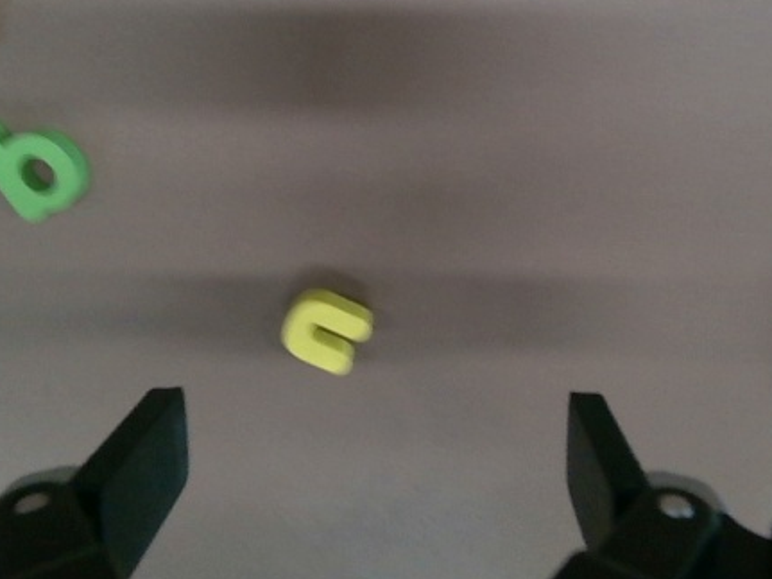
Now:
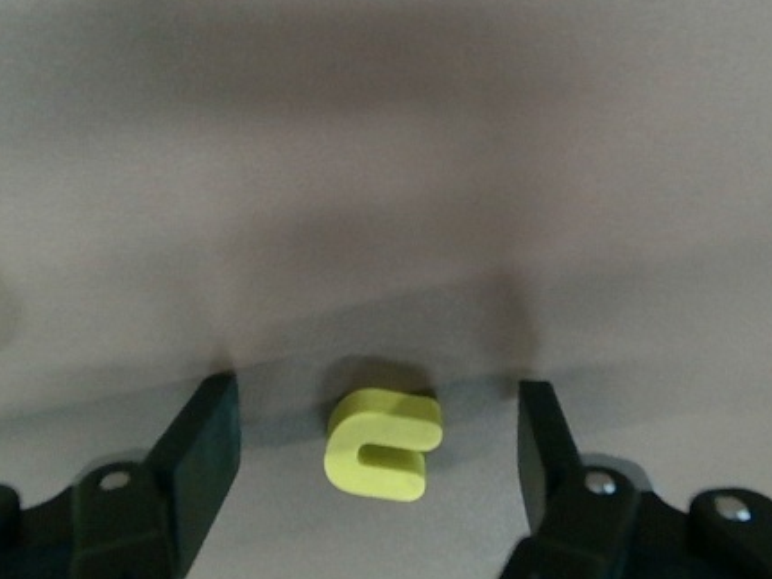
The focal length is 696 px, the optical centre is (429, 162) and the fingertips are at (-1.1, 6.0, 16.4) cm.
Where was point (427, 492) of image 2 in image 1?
[353, 370]
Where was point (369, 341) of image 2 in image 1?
[334, 257]
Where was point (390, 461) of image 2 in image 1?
[330, 342]
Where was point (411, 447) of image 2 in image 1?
[347, 336]
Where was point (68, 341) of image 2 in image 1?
[139, 211]
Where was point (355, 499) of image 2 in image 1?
[300, 362]
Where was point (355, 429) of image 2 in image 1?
[310, 312]
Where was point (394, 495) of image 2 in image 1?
[329, 368]
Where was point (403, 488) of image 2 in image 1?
[336, 364]
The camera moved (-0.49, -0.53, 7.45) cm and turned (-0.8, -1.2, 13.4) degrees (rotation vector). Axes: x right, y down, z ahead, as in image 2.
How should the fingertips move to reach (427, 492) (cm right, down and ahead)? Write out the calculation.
In image 1: (353, 370)
Lens distortion: small
Corrected for the turn = (353, 370) rotated by (0.8, 1.2, -13.4) degrees = (417, 369)
Disparity in y = 369 - 492 = -123 px
Pixels from centre = 369 - 162 = 207 px
Depth = (focal length * move down - pixels from centre * move ahead) / disparity = (696 * (-0.53) - 207 * 7.45) / (-123) = (-368.88 - 1542.15) / (-123) = -1911.03 / (-123) = 15.5 cm
Right of the camera = (x - centre x) * depth / focal length = (427 - 429) * 15.5 / 696 = 0.0 cm
Down from the camera = (y - centre y) * depth / focal length = (492 - 162) * 15.5 / 696 = 7.3 cm
From the fingertips = (right, down, depth) - fingertips = (0.0, 7.3, 15.5) - (-1.1, 6.0, 16.4) = (1.1, 1.3, -0.9) cm
Would closing now pinch that exact spot? maybe
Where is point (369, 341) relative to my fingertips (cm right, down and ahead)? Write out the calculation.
In image 1: (334, 257)
Lens distortion: small
Corrected for the turn = (334, 257) rotated by (0.8, 1.2, -13.4) degrees = (372, 265)
Disparity in y = 265 - 341 = -76 px
Pixels from centre = 265 - 162 = 103 px
Depth = (focal length * move down - pixels from centre * move ahead) / disparity = (696 * (-0.53) - 103 * 7.45) / (-76) = (-368.88 - 767.35) / (-76) = -1136.23 / (-76) = 15.0 cm
Right of the camera = (x - centre x) * depth / focal length = (369 - 429) * 15.0 / 696 = -1.3 cm
Down from the camera = (y - centre y) * depth / focal length = (341 - 162) * 15.0 / 696 = 3.9 cm
From the fingertips = (right, down, depth) - fingertips = (-1.3, 3.9, 15.0) - (-1.1, 6.0, 16.4) = (-0.2, -2.1, -1.4) cm
Would closing now pinch that exact spot? no
